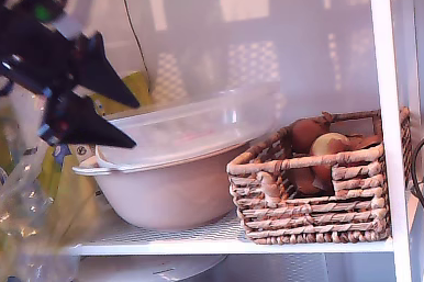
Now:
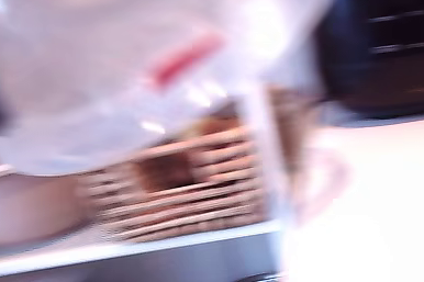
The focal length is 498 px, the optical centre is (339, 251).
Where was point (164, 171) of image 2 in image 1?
[293, 182]
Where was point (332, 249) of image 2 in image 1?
out of view
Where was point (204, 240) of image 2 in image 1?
[323, 250]
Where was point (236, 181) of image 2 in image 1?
[362, 199]
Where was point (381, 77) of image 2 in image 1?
out of view
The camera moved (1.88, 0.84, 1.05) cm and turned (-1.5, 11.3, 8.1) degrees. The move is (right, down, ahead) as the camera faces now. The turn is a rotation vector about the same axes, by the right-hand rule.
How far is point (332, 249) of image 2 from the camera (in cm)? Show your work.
Same point in image 1: out of view, so can't triangulate
Estimated depth ≈ 30.4 cm
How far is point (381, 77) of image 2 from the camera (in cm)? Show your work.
Same point in image 1: out of view, so can't triangulate
Estimated depth ≈ 52.6 cm
